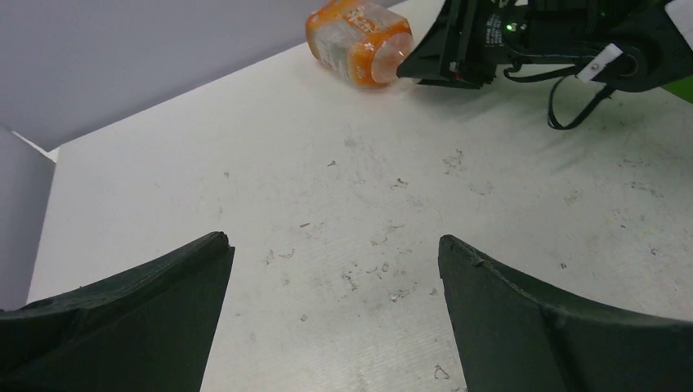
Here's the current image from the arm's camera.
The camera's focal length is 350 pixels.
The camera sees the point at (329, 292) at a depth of 37.4 centimeters.
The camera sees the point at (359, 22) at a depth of 49.4 centimeters.
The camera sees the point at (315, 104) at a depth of 52.8 centimeters.
